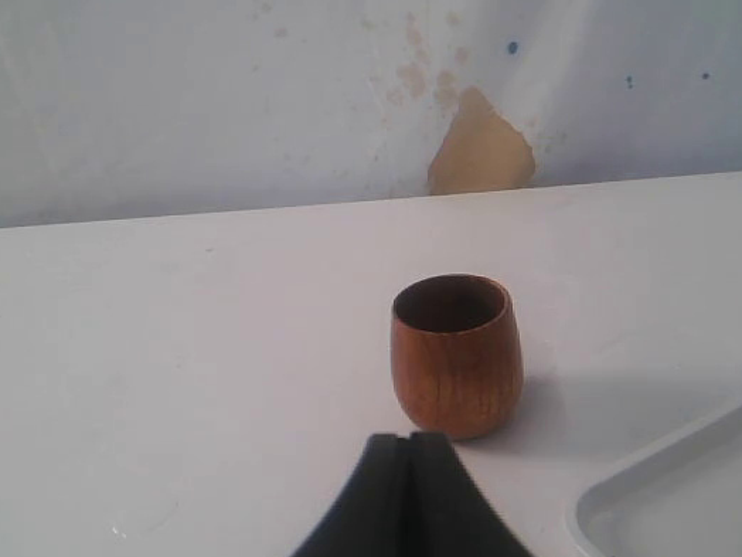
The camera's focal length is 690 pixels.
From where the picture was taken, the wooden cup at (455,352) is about 0.36 m away.
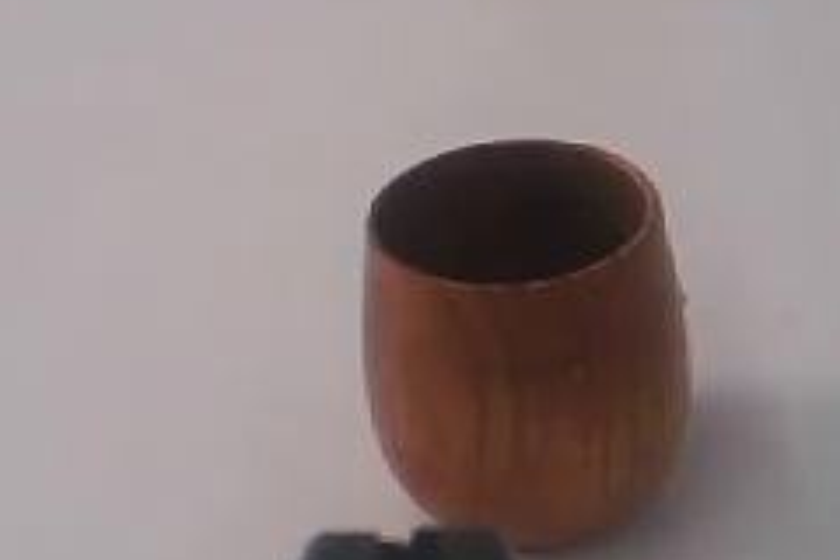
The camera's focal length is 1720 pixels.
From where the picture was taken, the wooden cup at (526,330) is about 0.36 m away.
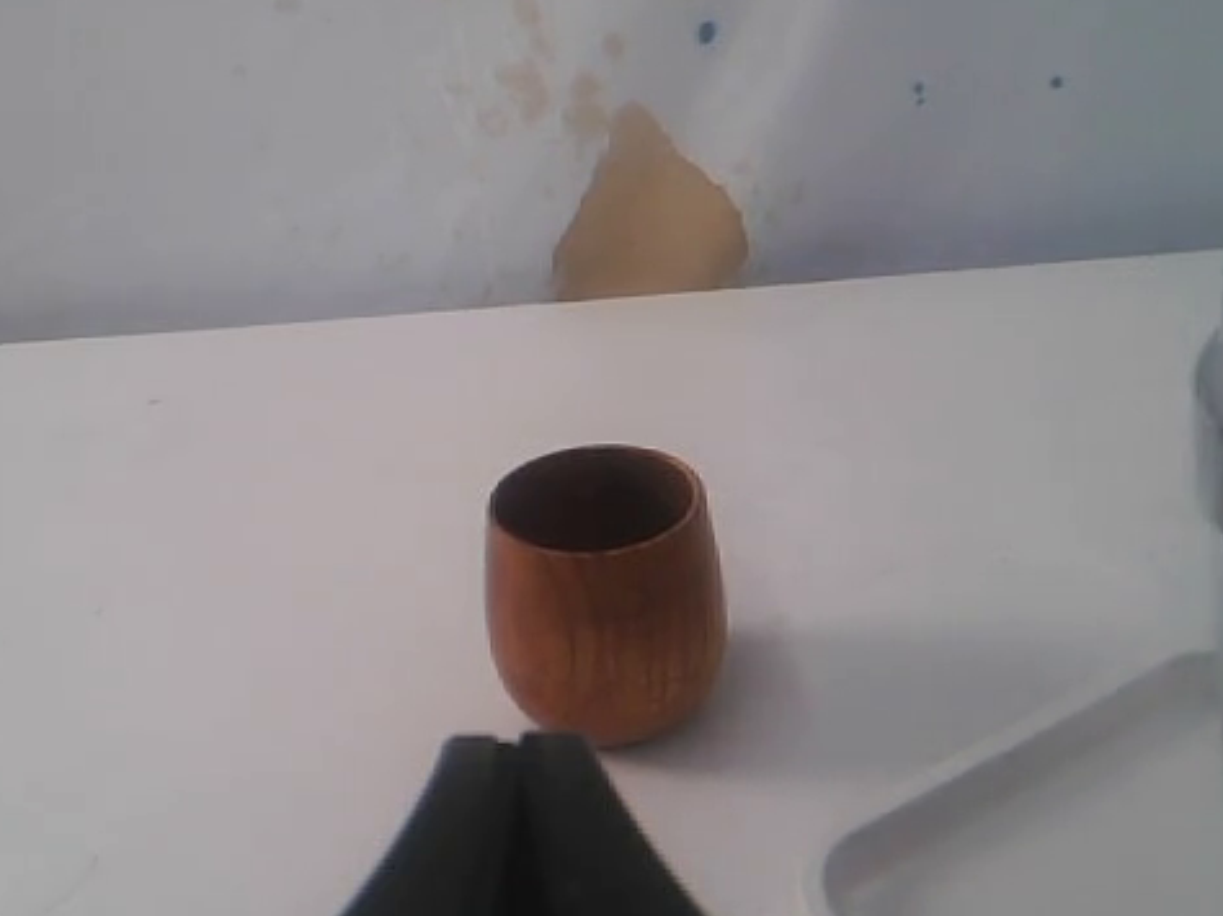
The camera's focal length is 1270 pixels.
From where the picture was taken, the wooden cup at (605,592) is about 0.36 m away.
